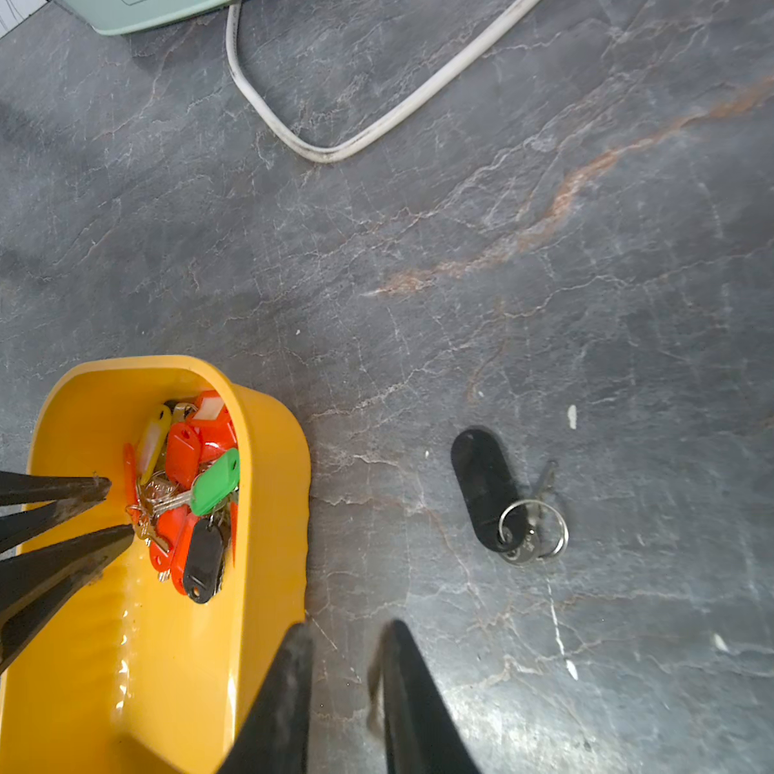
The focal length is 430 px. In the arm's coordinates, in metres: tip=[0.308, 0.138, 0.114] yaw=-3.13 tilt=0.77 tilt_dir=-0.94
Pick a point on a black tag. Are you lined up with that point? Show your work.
Black tag: at (487, 496)
Spot straight below the gripper: (471, 544)
Gap right in the image: about 0.008 m
Gap up in the image: about 0.020 m
Image right, in the arm's axes = (cos(yaw), sin(yaw)) = (cos(-3.13), sin(-3.13)) = (-1.000, -0.012)
Image up, in the arm's axes = (-sin(yaw), cos(yaw)) = (0.012, -1.000)
Move = gap right * image right + gap up * image up = 0.008 * (-1.000, -0.012) + 0.020 * (0.012, -1.000) = (-0.008, -0.020) m
Target = tip + move = (0.308, 0.138) + (-0.008, -0.020) = (0.300, 0.118) m
Length of the move = sqrt((-0.008)^2 + (-0.020)^2) = 0.022 m
Lined up (within 0.02 m)? 0.022 >= 0.02, so no
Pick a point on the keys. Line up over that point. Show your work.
Keys: at (197, 496)
Spot straight below the gripper: (471, 544)
Gap right in the image: about -0.147 m
Gap up in the image: about 0.014 m
Image right, in the arm's axes = (cos(yaw), sin(yaw)) = (cos(-3.13), sin(-3.13)) = (-1.000, -0.012)
Image up, in the arm's axes = (-sin(yaw), cos(yaw)) = (0.012, -1.000)
Move = gap right * image right + gap up * image up = -0.147 * (-1.000, -0.012) + 0.014 * (0.012, -1.000) = (0.147, -0.012) m
Target = tip + move = (0.308, 0.138) + (0.147, -0.012) = (0.455, 0.126) m
Length of the move = sqrt(0.147^2 + (-0.012)^2) = 0.147 m
Lined up already (within 0.02 m)? 0.147 >= 0.02, so no
